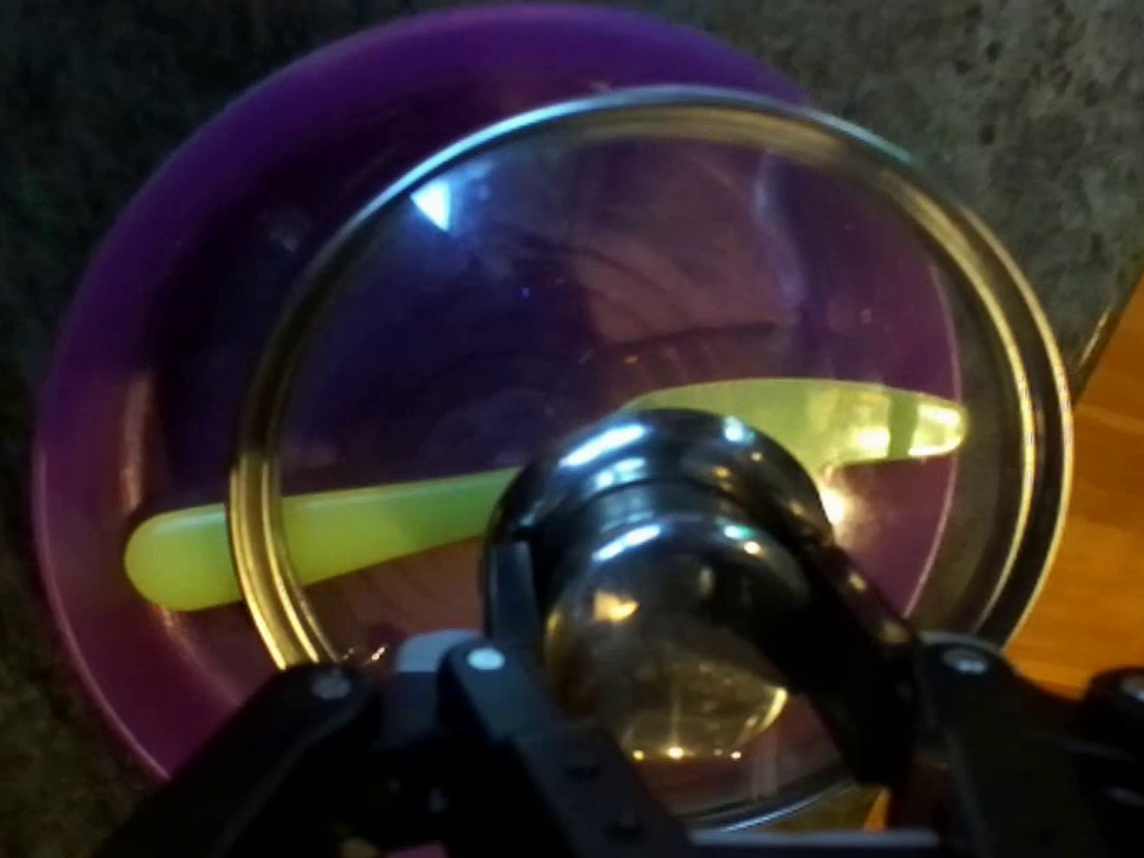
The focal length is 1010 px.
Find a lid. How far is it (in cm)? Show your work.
Pixel: (672, 247)
Opposite edges: (255, 382), (1054, 356)
Apparent size = √((1054 - 255)² + (382 - 356)²) = 799 px
Real size ≈ 14.3 cm
Depth = focal length · real size / apparent size = 1010 · 14.3 / 799 = 18.1 cm
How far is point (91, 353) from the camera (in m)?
0.173
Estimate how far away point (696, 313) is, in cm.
20.0
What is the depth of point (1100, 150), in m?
0.220
